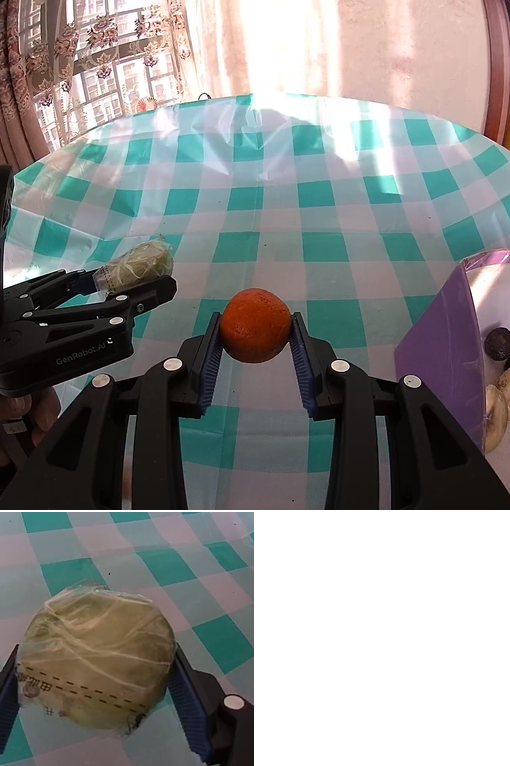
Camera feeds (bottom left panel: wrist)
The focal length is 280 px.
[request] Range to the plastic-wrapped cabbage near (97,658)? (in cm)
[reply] The plastic-wrapped cabbage near (97,658) sits about 9.4 cm away.
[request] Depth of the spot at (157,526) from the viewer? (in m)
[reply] Maybe 0.343 m.
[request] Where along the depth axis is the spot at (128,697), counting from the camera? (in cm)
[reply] About 8.9 cm from the camera.
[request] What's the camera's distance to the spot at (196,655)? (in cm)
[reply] 24.0 cm.
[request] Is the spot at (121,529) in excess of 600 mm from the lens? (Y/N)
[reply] N
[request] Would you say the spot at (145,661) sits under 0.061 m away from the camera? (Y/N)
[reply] N
